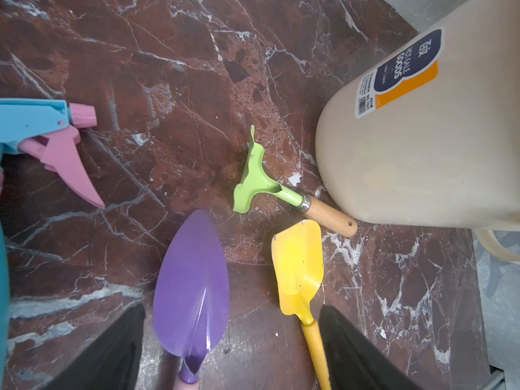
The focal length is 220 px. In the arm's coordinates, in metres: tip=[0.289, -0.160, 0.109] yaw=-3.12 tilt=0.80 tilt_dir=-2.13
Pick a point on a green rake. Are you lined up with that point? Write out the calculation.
Green rake: pixel (254, 175)
Spot straight below the gripper: (180, 283)
Offset right in the picture ≈ 0.075 m
Offset up in the picture ≈ 0.087 m
Picture right, in the arm's axes = (cos(yaw), sin(yaw)) = (cos(-3.12), sin(-3.12)) = (-1.000, -0.022)
Picture up, in the arm's axes = (-sin(yaw), cos(yaw)) = (0.022, -1.000)
Move = offset right × picture right + offset up × picture up = 0.075 × (-1.000, -0.022) + 0.087 × (0.022, -1.000) = (-0.073, -0.089) m
Target = tip + move = (0.289, -0.160) + (-0.073, -0.089) = (0.216, -0.249) m
Length of the move = √((-0.073)² + (-0.089)²) = 0.115 m
Lined up (within 0.02 m)? 0.115 ≥ 0.02, so no
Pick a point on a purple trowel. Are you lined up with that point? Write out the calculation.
Purple trowel: pixel (189, 286)
Spot straight below the gripper: (180, 283)
Offset right in the picture ≈ 0.007 m
Offset up in the picture ≈ -0.003 m
Picture right, in the arm's axes = (cos(yaw), sin(yaw)) = (cos(-3.12), sin(-3.12)) = (-1.000, -0.022)
Picture up, in the arm's axes = (-sin(yaw), cos(yaw)) = (0.022, -1.000)
Move = offset right × picture right + offset up × picture up = 0.007 × (-1.000, -0.022) + (-0.003) × (0.022, -1.000) = (-0.007, 0.003) m
Target = tip + move = (0.289, -0.160) + (-0.007, 0.003) = (0.282, -0.157) m
Length of the move = √((-0.007)² + 0.003²) = 0.008 m
Lined up (within 0.02 m)? 0.008 < 0.02, so yes
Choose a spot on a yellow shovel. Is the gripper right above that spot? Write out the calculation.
Yellow shovel: pixel (297, 263)
Spot straight below the gripper: (180, 283)
Offset right in the picture ≈ 0.134 m
Offset up in the picture ≈ 0.004 m
Picture right, in the arm's axes = (cos(yaw), sin(yaw)) = (cos(-3.12), sin(-3.12)) = (-1.000, -0.022)
Picture up, in the arm's axes = (-sin(yaw), cos(yaw)) = (0.022, -1.000)
Move = offset right × picture right + offset up × picture up = 0.134 × (-1.000, -0.022) + 0.004 × (0.022, -1.000) = (-0.134, -0.007) m
Target = tip + move = (0.289, -0.160) + (-0.134, -0.007) = (0.155, -0.167) m
Length of the move = √((-0.134)² + (-0.007)²) = 0.134 m
Lined up (within 0.02 m)? 0.134 ≥ 0.02, so no
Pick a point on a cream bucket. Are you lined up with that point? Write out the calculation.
Cream bucket: pixel (426, 158)
Spot straight below the gripper: (180, 283)
Offset right in the picture ≈ 0.163 m
Offset up in the picture ≈ 0.088 m
Picture right, in the arm's axes = (cos(yaw), sin(yaw)) = (cos(-3.12), sin(-3.12)) = (-1.000, -0.022)
Picture up, in the arm's axes = (-sin(yaw), cos(yaw)) = (0.022, -1.000)
Move = offset right × picture right + offset up × picture up = 0.163 × (-1.000, -0.022) + 0.088 × (0.022, -1.000) = (-0.161, -0.092) m
Target = tip + move = (0.289, -0.160) + (-0.161, -0.092) = (0.128, -0.252) m
Length of the move = √((-0.161)² + (-0.092)²) = 0.185 m
Lined up (within 0.02 m)? 0.185 ≥ 0.02, so no
